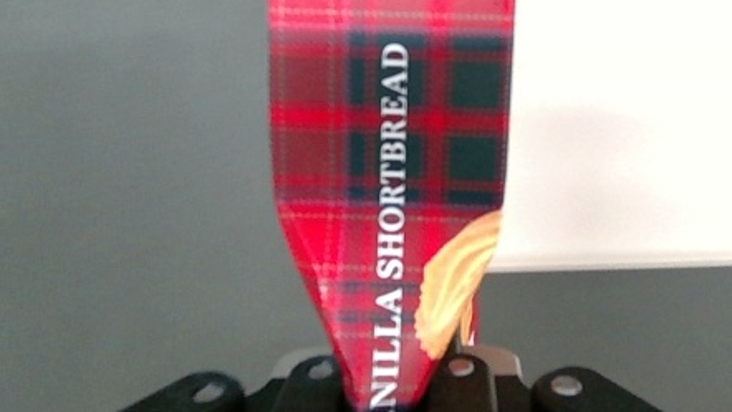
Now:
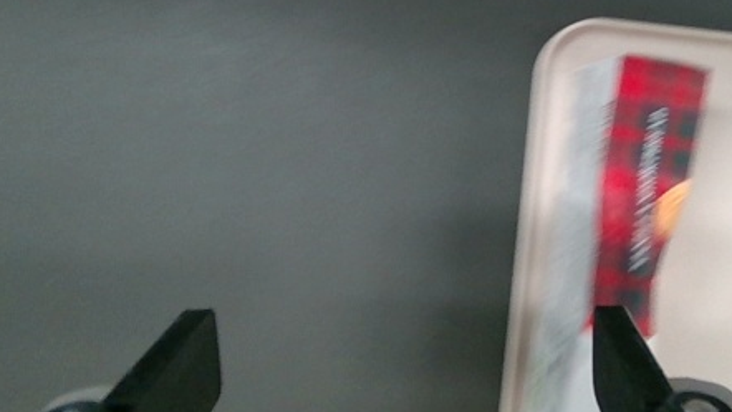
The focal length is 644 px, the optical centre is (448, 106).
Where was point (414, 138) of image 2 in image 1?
out of view
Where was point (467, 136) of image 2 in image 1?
out of view
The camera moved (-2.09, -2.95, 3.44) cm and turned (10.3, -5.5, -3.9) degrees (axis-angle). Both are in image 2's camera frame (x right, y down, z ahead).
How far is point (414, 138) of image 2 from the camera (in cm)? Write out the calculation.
In image 1: out of view, so can't triangulate
Estimated depth ≈ 37.0 cm
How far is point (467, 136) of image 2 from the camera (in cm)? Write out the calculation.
In image 1: out of view, so can't triangulate
Estimated depth ≈ 37.1 cm
